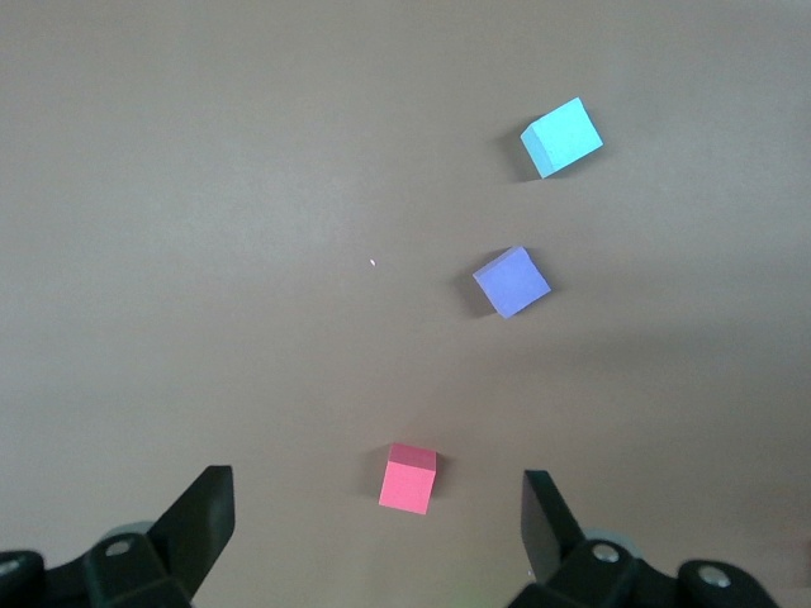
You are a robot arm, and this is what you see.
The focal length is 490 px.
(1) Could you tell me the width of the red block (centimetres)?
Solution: 6.3 centimeters.
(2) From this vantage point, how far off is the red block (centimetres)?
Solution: 61.1 centimeters.
